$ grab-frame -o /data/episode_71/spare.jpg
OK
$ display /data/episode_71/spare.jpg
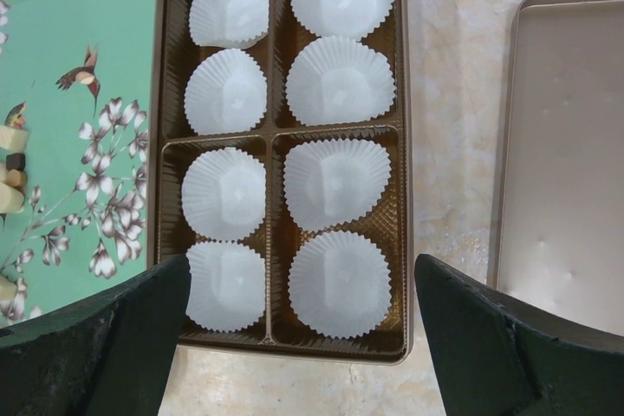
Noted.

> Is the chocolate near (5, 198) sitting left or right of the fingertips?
Left
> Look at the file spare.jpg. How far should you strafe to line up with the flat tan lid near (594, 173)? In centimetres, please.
Right: 20.5cm
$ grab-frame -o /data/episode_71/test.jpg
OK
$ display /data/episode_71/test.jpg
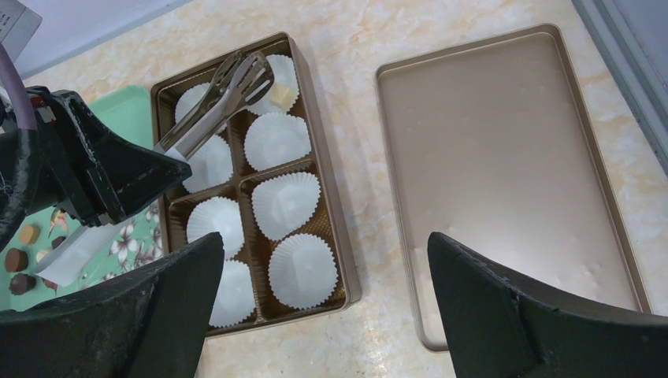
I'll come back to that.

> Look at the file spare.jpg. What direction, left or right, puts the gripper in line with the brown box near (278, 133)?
Left
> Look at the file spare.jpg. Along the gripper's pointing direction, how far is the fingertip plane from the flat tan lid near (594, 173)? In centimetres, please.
10.8cm
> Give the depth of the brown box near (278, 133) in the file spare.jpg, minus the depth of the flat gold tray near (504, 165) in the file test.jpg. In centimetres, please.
-8.1cm
